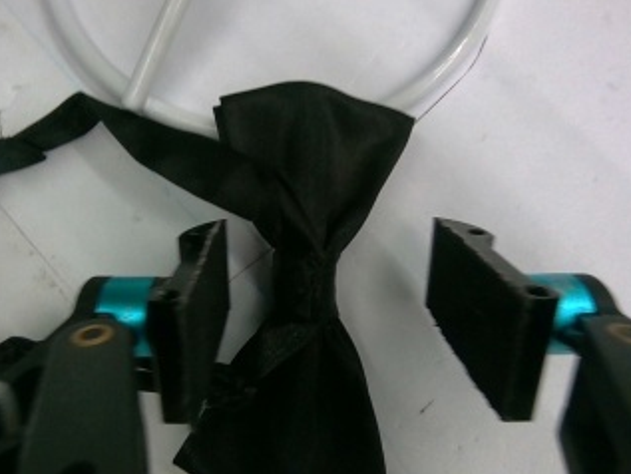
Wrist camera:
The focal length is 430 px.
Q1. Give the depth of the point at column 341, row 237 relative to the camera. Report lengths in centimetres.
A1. Approximately 10.0 centimetres.

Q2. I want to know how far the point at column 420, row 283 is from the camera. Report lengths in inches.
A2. Close to 4.5 inches.

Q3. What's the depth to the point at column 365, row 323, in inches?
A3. The depth is 4.4 inches.

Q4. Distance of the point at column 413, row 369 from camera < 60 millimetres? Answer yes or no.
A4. No

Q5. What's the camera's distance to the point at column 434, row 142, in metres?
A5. That's 0.120 metres.

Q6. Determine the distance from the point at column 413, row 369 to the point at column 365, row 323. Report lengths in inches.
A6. Around 0.6 inches, point to point.

